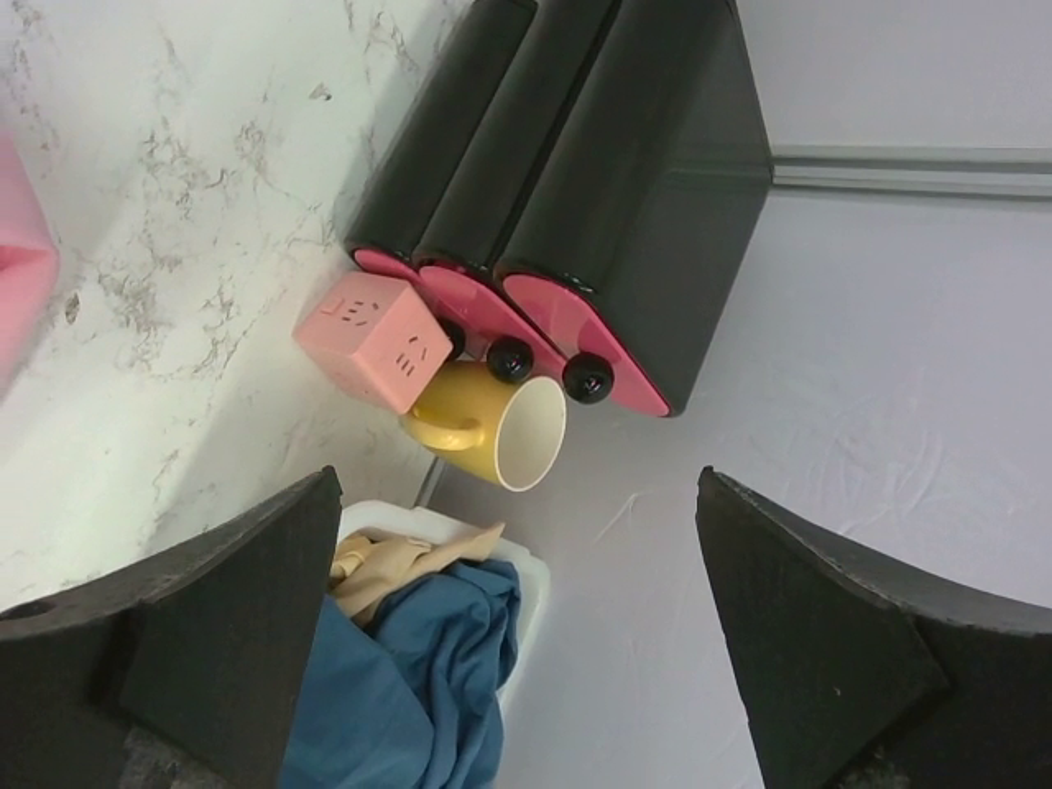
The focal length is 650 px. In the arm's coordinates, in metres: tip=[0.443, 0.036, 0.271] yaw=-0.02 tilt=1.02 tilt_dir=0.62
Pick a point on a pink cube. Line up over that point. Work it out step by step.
Pink cube: at (373, 336)
Going straight down, the gripper lands at: (76, 335)
Gap right in the image ≈ 0.125 m
Gap up in the image ≈ -0.017 m
Image right, in the arm's axes = (cos(yaw), sin(yaw)) = (cos(-0.02), sin(-0.02)) = (1.000, -0.020)
Image up, in the arm's axes = (-sin(yaw), cos(yaw)) = (0.020, 1.000)
Move = gap right * image right + gap up * image up = 0.125 * (1.000, -0.020) + (-0.017) * (0.020, 1.000) = (0.125, -0.019) m
New position = tip + move = (0.443, 0.036) + (0.125, -0.019) = (0.568, 0.017) m
Distance to move = sqrt(0.125^2 + (-0.019)^2) = 0.126 m
Lined up to begin with (within 0.02 m)? 0.126 >= 0.02, so no
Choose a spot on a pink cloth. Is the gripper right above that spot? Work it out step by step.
Pink cloth: at (27, 250)
Going straight down, the gripper lands at: (76, 335)
Gap right in the image ≈ -0.044 m
Gap up in the image ≈ 0.049 m
Image right, in the arm's axes = (cos(yaw), sin(yaw)) = (cos(-0.02), sin(-0.02)) = (1.000, -0.020)
Image up, in the arm's axes = (-sin(yaw), cos(yaw)) = (0.020, 1.000)
Move = gap right * image right + gap up * image up = -0.044 * (1.000, -0.020) + 0.049 * (0.020, 1.000) = (-0.043, 0.050) m
New position = tip + move = (0.443, 0.036) + (-0.043, 0.050) = (0.400, 0.086) m
Distance to move = sqrt((-0.043)^2 + 0.050^2) = 0.066 m
Lined up (within 0.02 m)? 0.066 >= 0.02, so no
